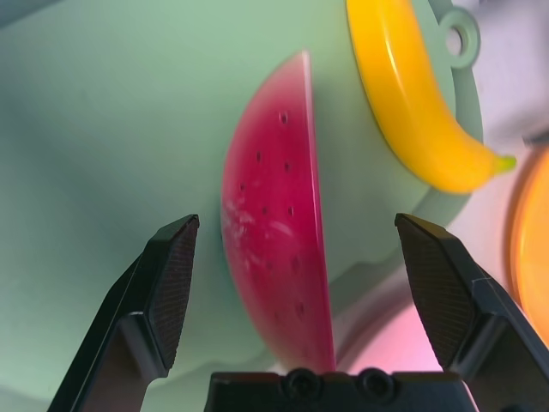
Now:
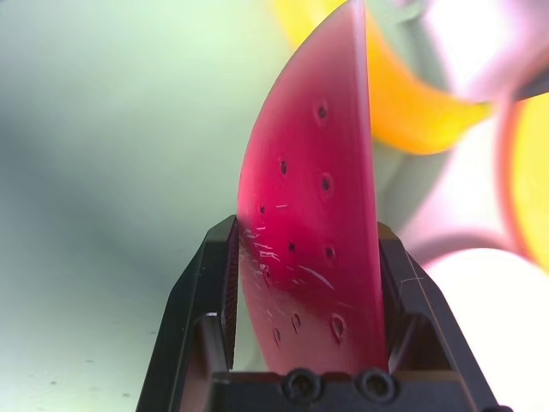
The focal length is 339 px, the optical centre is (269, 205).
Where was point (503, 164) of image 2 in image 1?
[514, 214]
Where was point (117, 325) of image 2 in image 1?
hidden
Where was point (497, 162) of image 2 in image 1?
[509, 212]
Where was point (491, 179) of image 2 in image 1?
[501, 226]
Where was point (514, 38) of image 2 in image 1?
[547, 101]
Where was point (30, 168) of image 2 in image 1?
[100, 136]
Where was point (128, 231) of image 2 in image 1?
[175, 211]
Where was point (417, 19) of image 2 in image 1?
[466, 66]
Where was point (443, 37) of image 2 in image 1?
[485, 88]
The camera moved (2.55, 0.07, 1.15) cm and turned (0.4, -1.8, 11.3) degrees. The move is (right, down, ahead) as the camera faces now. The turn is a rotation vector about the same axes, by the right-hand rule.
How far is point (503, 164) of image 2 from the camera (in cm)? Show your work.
In image 1: (514, 214)
Lens distortion: small
Corrected for the turn = (514, 214) rotated by (-0.4, 1.8, -11.3) degrees = (528, 166)
Parallax in x = 528 − 503 = 25 px
Pixels from centre = 528 − 269 = 259 px
Depth = (focal length × move right − pixels from centre × move ahead) / parallax = (339 × 2.55 − 259 × 1.15) / 25 = (864.45 − 297.85) / 25 = 566.6 / 25 = 22.7 cm
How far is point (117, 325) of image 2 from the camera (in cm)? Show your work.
In image 1: hidden, so can't triangulate
Depth by eye ≈ 15.0 cm
